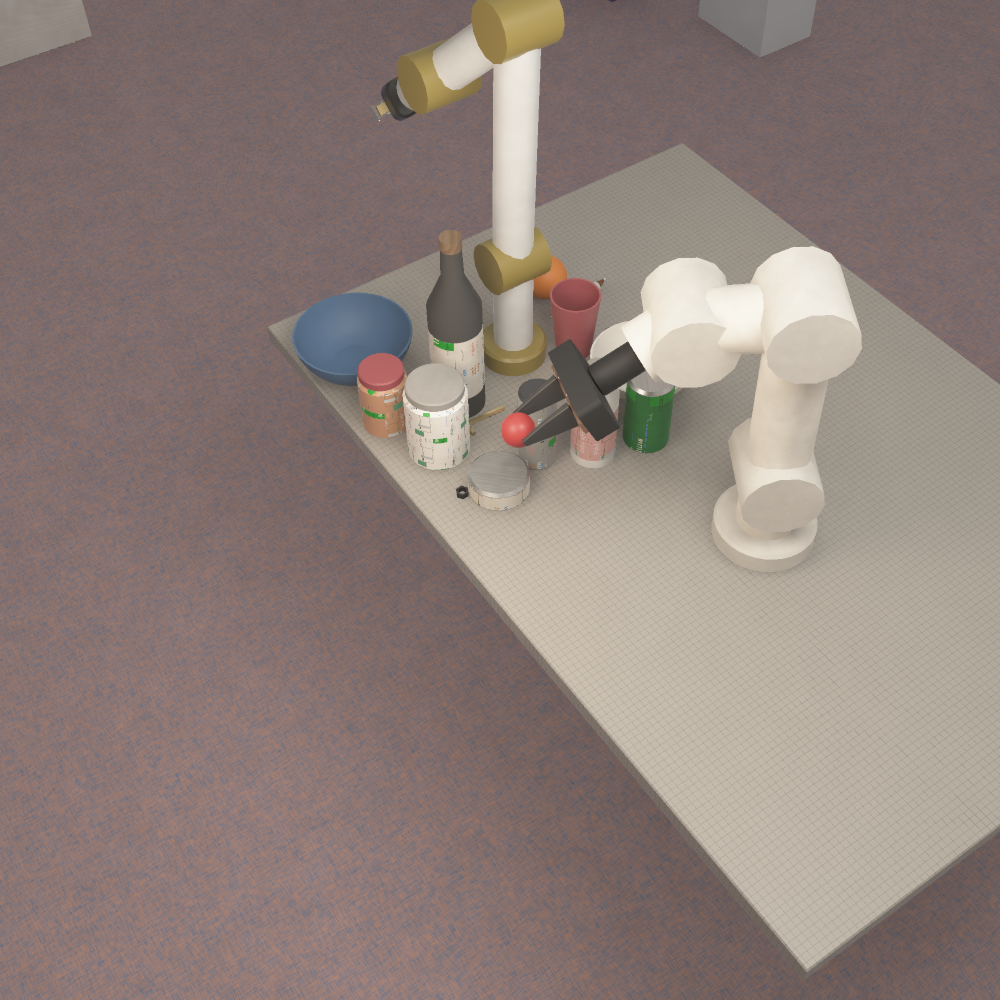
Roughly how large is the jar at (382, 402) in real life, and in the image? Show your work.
Physical size ≈ 12.0 cm
Edges: (382, 353), (382, 437)
Apparent size = 437 − 353 = 84 px
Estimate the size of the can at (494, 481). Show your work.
Physical size ≈ 8.2 cm
Edges: (468, 481), (529, 481)
Apparent size = 529 − 468 = 61 px
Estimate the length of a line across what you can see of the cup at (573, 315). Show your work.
Physical size ≈ 6.5 cm
Edges: (552, 312), (596, 320)
Apparent size = √((596 − 552)² + (320 − 312)²) = 45 px
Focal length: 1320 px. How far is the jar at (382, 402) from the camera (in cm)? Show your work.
Depth = focal length × physical size / apparent size = 1320 × 12.0 / 84 = 188.6 cm
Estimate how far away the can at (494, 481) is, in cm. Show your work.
Depth = focal length × physical size / apparent size = 1320 × 8.2 / 61 = 177.4 cm
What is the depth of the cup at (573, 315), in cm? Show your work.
Depth = focal length × physical size / apparent size = 1320 × 6.5 / 45 = 190.7 cm
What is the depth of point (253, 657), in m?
2.464
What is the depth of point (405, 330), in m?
1.966
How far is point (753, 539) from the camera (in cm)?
171.2
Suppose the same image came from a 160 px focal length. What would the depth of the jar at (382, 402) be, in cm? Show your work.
Depth = focal length × physical size / apparent size = 160 × 12.0 / 84 = 22.9 cm
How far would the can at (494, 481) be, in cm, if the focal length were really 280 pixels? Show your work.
Depth = focal length × physical size / apparent size = 280 × 8.2 / 61 = 37.6 cm
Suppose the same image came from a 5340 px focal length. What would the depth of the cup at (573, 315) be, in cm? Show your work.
Depth = focal length × physical size / apparent size = 5340 × 6.5 / 45 = 771.3 cm
